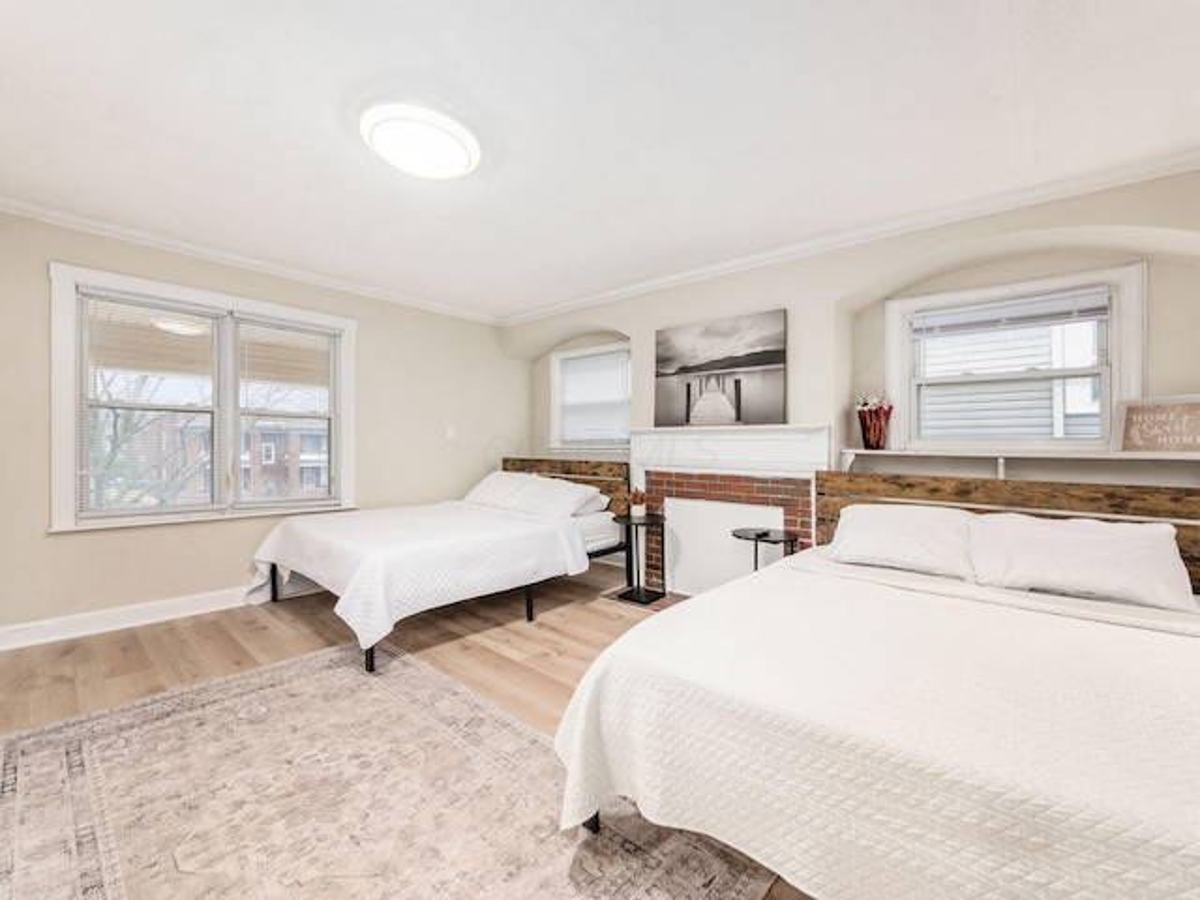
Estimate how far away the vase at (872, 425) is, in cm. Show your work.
Edges: (875, 407), (875, 450)
Real span ≈ 25.9 cm
Apparent span = 450 − 407 = 43 px
Focal length ≈ 520 px
Depth = focal length × real span ÷ apparent span = 520 × 25.9 ÷ 43 = 313.2 cm
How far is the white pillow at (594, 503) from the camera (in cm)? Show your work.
Edges: (578, 516), (603, 494)
Real span ≈ 26.9 cm
Apparent span = √((603 − 578)² + (516 − 494)²) = 33 px
Depth = focal length × real span ÷ apparent span = 520 × 26.9 ÷ 33 = 423.9 cm
